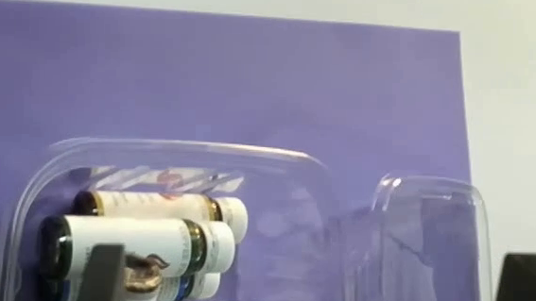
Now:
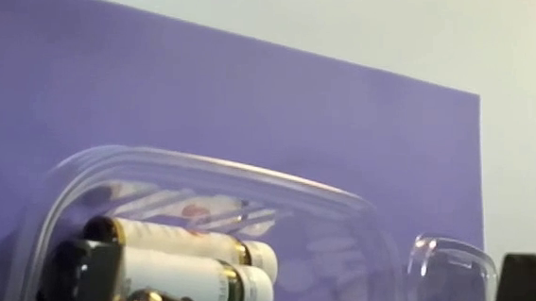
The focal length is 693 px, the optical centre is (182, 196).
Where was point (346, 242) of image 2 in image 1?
[323, 188]
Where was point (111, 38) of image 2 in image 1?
[83, 35]
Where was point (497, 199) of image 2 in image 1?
[484, 130]
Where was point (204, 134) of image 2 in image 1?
[177, 108]
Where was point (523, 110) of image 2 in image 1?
[511, 41]
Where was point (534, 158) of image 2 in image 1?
[525, 85]
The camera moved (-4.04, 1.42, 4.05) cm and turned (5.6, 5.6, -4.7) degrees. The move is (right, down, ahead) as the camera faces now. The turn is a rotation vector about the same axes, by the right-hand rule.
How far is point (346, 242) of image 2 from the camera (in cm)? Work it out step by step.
In image 1: (323, 188)
Lens distortion: small
With the camera's turn undone = (323, 188) rotated by (-5.6, -5.6, 4.7) degrees = (252, 264)
Parallax in x = 252 - 346 = -94 px
Pixels from centre = 252 - 182 = 70 px
Depth = (focal length · move right - pixels from centre · move ahead) / parallax = (693 · (-4.04) - 70 · 4.05) / (-94) = (-2799.72 - 283.5) / (-94) = -3083.22 / (-94) = 32.8 cm
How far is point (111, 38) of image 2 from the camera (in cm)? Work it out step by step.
In image 1: (83, 35)
Lens distortion: small
With the camera's turn undone = (83, 35) rotated by (-5.6, -5.6, 4.7) degrees = (26, 92)
Parallax in x = 26 - 111 = -85 px
Pixels from centre = 26 - 182 = -156 px
Depth = (focal length · move right - pixels from centre · move ahead) / parallax = (693 · (-4.04) - (-156) · 4.05) / (-85) = (-2799.72 - (-631.8)) / (-85) = -2167.92 / (-85) = 25.5 cm
